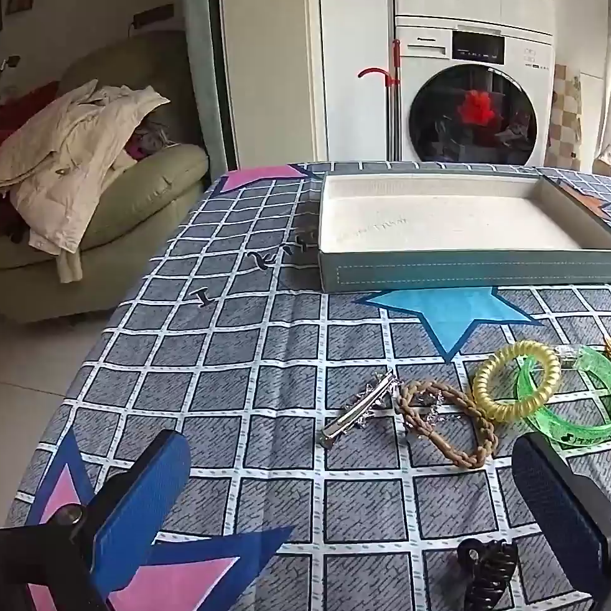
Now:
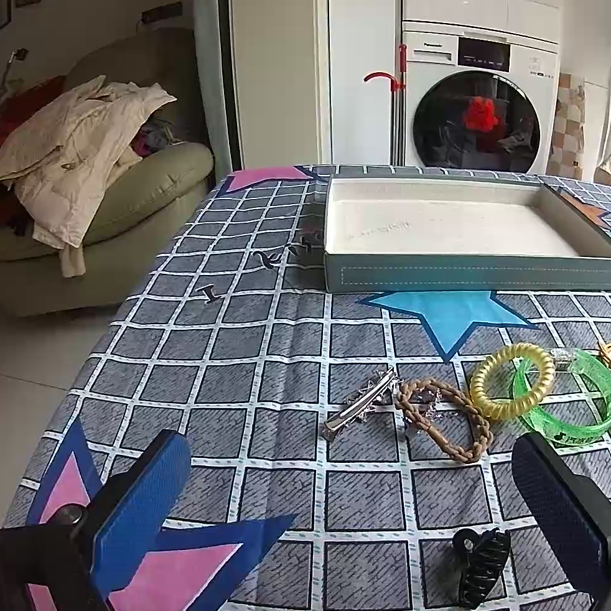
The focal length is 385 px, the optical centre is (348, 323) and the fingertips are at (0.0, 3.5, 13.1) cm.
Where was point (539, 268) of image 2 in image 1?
[540, 262]
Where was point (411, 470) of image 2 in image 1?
[413, 477]
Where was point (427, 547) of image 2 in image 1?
[431, 558]
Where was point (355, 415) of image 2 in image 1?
[353, 420]
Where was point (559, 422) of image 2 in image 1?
[565, 423]
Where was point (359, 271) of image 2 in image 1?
[355, 270]
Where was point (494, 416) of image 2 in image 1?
[499, 418]
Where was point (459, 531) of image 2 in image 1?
[464, 540]
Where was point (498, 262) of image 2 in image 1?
[498, 257]
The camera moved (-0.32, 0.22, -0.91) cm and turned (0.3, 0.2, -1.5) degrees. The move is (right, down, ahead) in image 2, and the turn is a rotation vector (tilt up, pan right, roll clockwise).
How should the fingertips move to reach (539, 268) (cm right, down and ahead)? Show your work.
Match in image 1: (540, 262)
Lens distortion: too large to triangulate
Depth ≈ 29.7 cm
Right of the camera ≈ 16.2 cm
Down from the camera ≈ -4.7 cm
Offset = (right, down, depth) - fingertips = (16.2, -4.7, 29.7) - (0.0, 3.5, 13.1) = (16.2, -8.2, 16.6) cm
Would closing now pinch that exact spot? no
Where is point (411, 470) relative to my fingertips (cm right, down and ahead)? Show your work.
Match in image 1: (413, 477)
Lens distortion: too large to triangulate
Depth ≈ 18.7 cm
Right of the camera ≈ 3.2 cm
Down from the camera ≈ 7.6 cm
Offset = (right, down, depth) - fingertips = (3.2, 7.6, 18.7) - (0.0, 3.5, 13.1) = (3.2, 4.1, 5.6) cm
Would closing now pinch that exact spot? no
